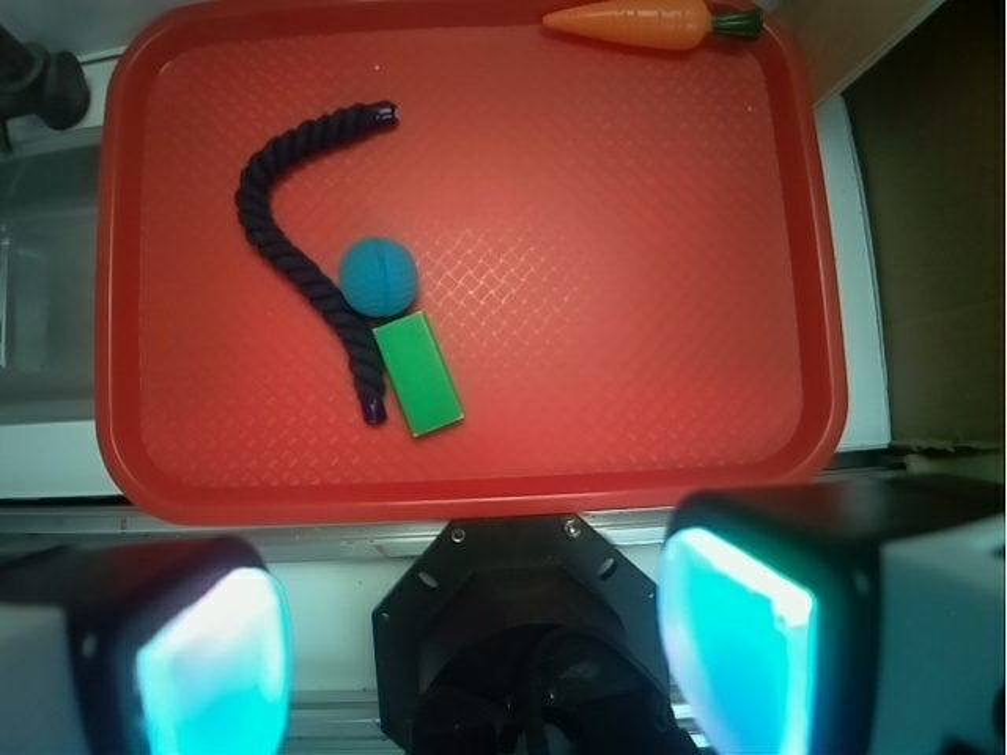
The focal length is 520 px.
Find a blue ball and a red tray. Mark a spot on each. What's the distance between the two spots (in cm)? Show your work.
Blue ball: at (375, 268), depth ~ 25.5 cm
Red tray: at (606, 208), depth ~ 29.1 cm
Gap in the image plane ~ 13.0 cm
Depth gap = 29.1 - 25.5 = 3.6 cm
Distance = sqrt(gap in the image plane**2 + depth gap**2) = sqrt(13.0**2 + 3.6**2) = 13.5 cm
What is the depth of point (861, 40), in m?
0.244
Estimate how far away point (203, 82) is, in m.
0.290
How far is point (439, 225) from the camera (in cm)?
28.7
